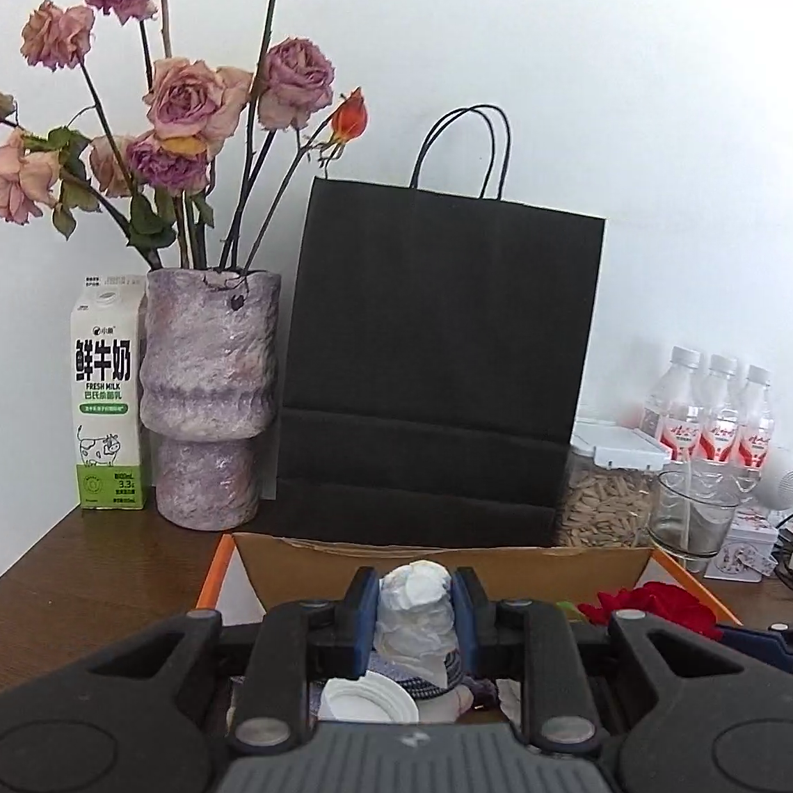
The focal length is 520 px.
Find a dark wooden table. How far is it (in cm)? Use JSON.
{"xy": [74, 578], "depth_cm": 34.8}
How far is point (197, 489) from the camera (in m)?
0.448
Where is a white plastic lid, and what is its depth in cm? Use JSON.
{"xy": [367, 698], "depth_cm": 19.5}
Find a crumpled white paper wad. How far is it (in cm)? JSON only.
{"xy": [414, 606], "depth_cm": 13.8}
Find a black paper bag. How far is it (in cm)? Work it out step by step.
Location: (435, 362)
Edges: (294, 307), (585, 348)
Apparent size = sqrt((585 - 294)**2 + (348 - 307)**2) = 294 px
True size ~ 24.6 cm
Depth = focal length * true size / apparent size = 520 * 24.6 / 294 = 43.5 cm
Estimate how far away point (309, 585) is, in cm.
34.6
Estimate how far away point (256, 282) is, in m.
0.408
